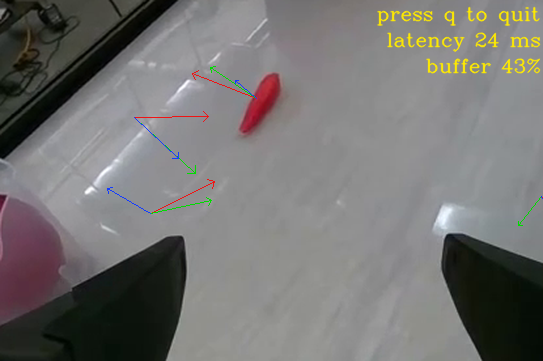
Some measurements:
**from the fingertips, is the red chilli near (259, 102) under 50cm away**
yes

